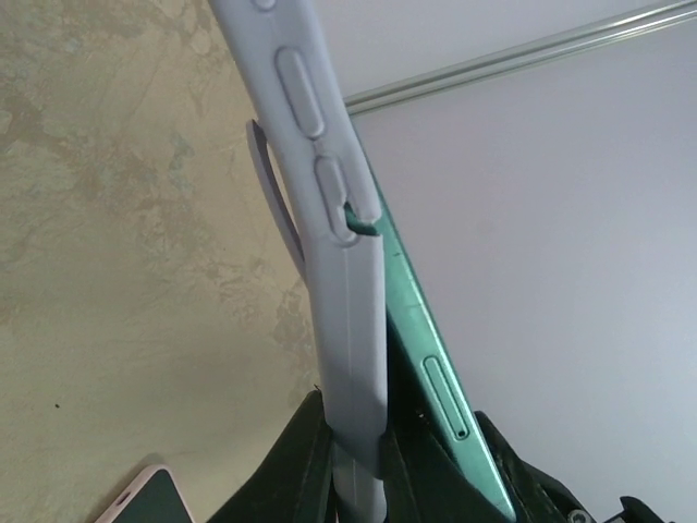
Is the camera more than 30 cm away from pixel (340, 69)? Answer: yes
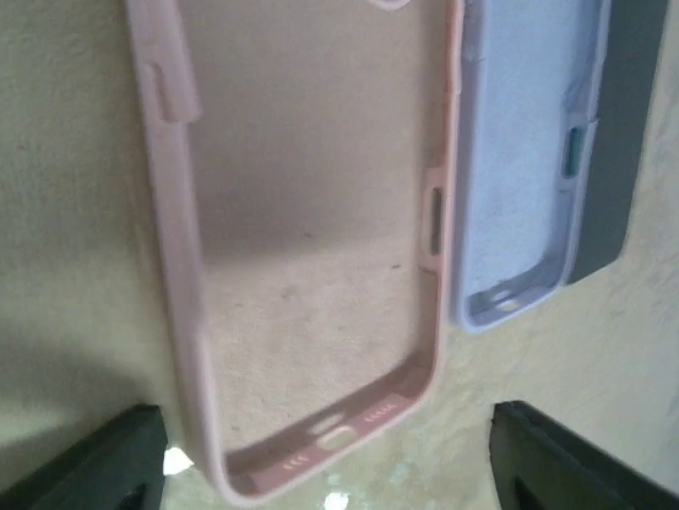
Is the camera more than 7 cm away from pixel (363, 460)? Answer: yes
